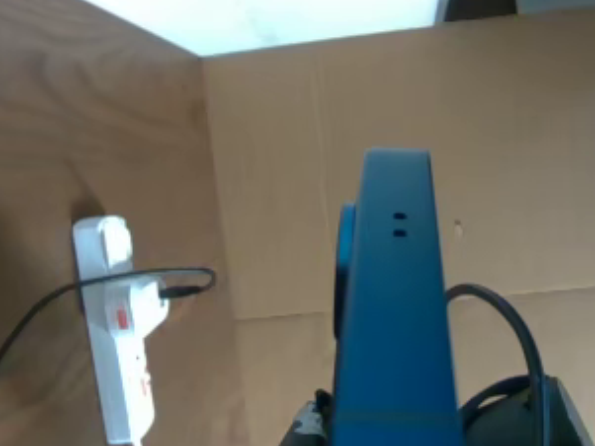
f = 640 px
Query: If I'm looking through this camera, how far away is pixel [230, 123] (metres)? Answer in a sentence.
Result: Pixel [230, 123] lies at roughly 0.991 m from the camera.
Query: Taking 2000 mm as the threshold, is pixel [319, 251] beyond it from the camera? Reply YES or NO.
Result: NO.
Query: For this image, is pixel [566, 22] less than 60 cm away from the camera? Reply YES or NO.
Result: NO.
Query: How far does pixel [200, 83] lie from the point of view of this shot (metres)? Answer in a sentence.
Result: In camera coordinates, pixel [200, 83] has a depth of 0.985 m.
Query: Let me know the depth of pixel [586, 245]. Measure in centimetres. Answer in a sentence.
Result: The camera is separated from pixel [586, 245] by 87.5 cm.
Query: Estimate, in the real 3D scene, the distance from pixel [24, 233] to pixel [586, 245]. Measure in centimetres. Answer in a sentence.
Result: Going straight from pixel [24, 233] to pixel [586, 245] covers 71.5 cm.
